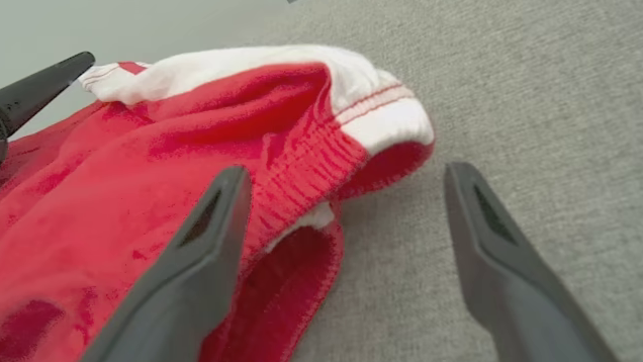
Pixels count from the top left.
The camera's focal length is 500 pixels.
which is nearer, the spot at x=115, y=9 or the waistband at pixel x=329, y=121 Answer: The nearer one is the waistband at pixel x=329, y=121.
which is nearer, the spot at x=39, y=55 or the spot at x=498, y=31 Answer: The nearer one is the spot at x=498, y=31.
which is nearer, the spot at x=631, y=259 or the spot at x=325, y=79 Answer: The nearer one is the spot at x=631, y=259.
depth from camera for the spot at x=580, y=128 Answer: It's roughly 13.7 cm from the lens.
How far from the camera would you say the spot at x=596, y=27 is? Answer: Approximately 15.7 cm.
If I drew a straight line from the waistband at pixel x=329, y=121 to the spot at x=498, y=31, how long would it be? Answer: They're about 9.3 cm apart.
